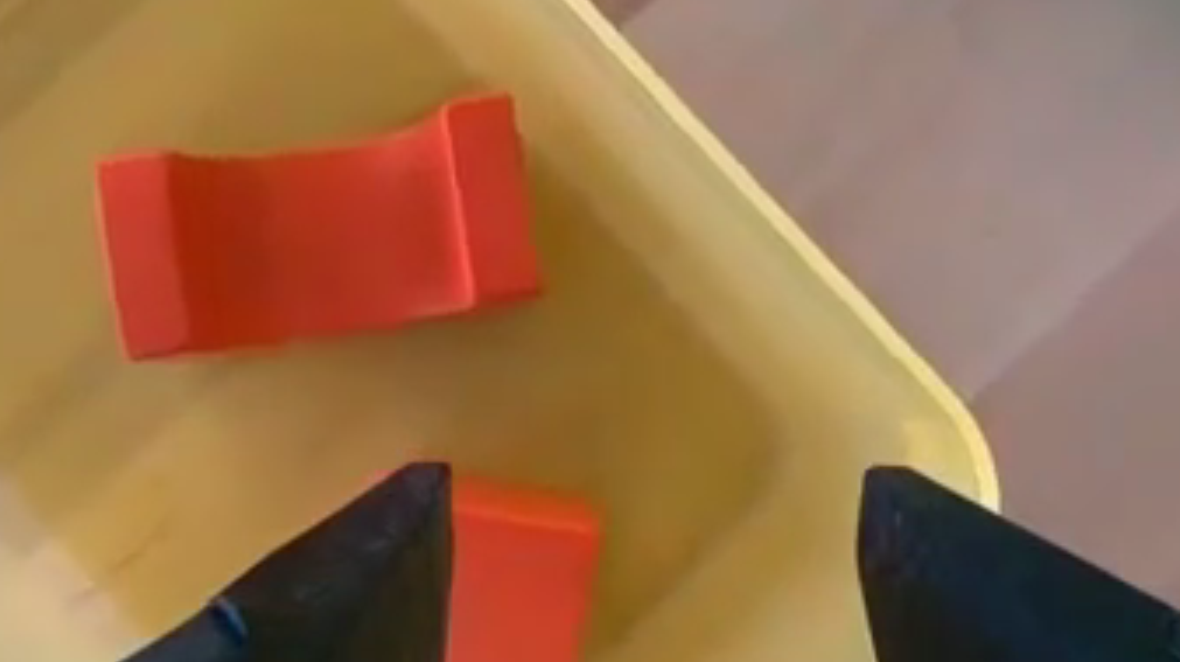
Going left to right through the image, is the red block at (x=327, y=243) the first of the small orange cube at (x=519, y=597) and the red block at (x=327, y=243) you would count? yes
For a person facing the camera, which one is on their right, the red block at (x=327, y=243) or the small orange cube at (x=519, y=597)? the red block
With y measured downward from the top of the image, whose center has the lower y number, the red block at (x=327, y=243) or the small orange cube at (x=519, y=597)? the red block
